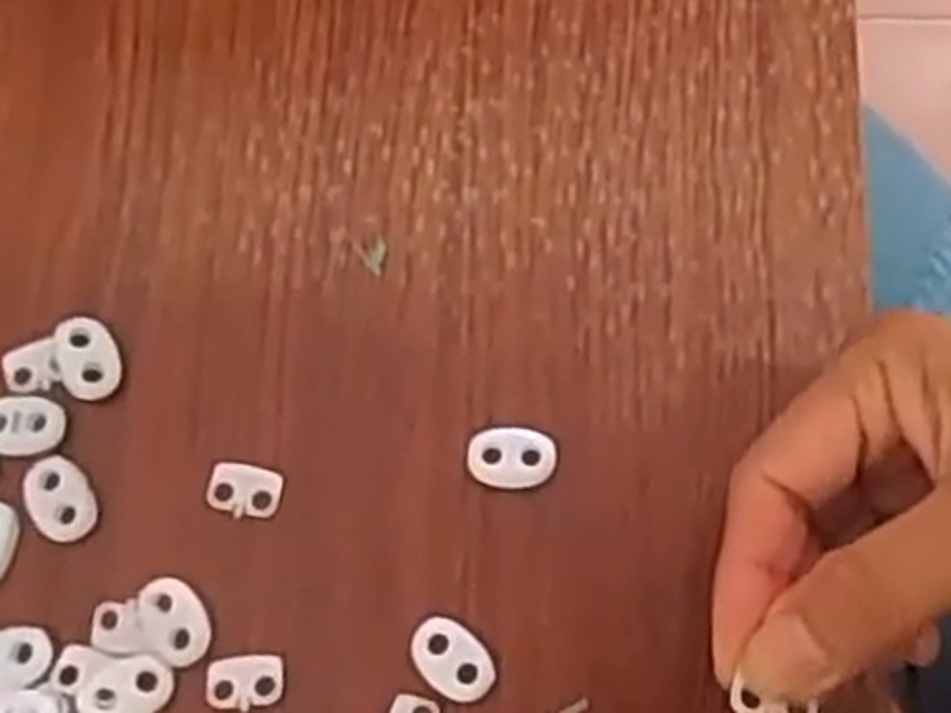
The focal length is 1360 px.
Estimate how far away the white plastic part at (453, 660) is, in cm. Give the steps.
Opposite edges: (416, 629), (487, 695)
Real size ≈ 2.5 cm
Apparent size = √((487 − 416)² + (695 − 629)²) = 97 px
Distance from the camera = focal length × real size / apparent size = 1360 × 2.5 / 97 = 35.1 cm
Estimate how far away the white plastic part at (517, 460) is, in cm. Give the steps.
Opposite edges: (465, 459), (558, 459)
Real size ≈ 2.4 cm
Apparent size = 558 − 465 = 93 px
Distance from the camera = focal length × real size / apparent size = 1360 × 2.4 / 93 = 35.1 cm
